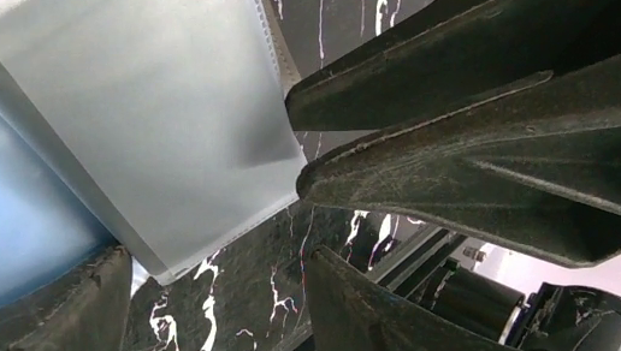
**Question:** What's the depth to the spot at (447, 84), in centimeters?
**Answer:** 14 cm.

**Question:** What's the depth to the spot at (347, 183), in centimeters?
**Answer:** 12 cm.

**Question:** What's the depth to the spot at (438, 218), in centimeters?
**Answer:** 14 cm.

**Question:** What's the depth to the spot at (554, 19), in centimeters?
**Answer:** 13 cm.

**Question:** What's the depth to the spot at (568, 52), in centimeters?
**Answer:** 14 cm.

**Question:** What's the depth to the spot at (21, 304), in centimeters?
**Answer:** 9 cm.

